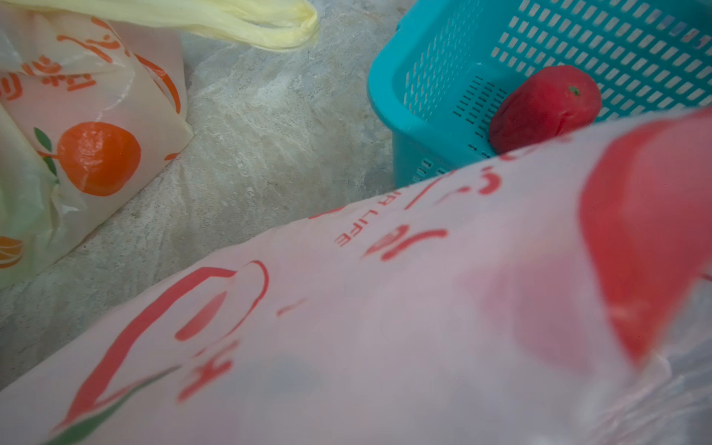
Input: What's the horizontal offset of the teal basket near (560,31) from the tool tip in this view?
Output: 20.4 cm to the right.
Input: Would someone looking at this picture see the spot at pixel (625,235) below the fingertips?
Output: No.
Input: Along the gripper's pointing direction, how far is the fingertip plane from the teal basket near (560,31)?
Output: Around 23.5 cm.
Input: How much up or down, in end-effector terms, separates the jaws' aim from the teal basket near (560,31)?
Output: 13.7 cm up.
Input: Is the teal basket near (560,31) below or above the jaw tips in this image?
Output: Above.
